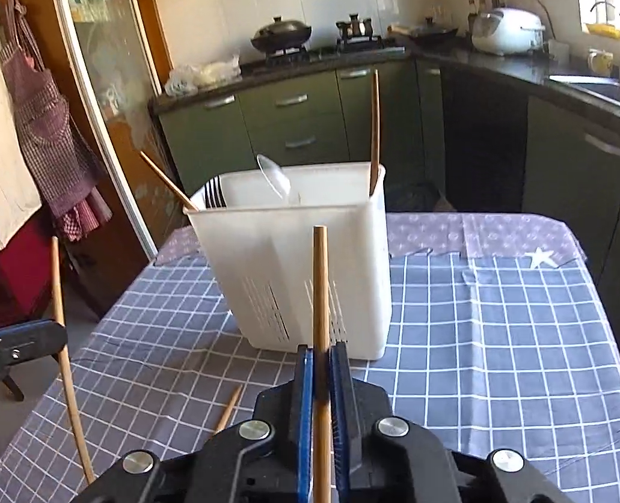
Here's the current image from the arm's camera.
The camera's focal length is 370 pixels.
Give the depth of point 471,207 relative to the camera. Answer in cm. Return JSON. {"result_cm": 148.0}
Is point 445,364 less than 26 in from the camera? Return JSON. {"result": true}
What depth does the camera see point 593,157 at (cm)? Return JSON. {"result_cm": 65.0}
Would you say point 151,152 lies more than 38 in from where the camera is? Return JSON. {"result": true}
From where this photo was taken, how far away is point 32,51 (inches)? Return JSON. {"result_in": 34.3}
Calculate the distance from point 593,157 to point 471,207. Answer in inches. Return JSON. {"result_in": 32.7}
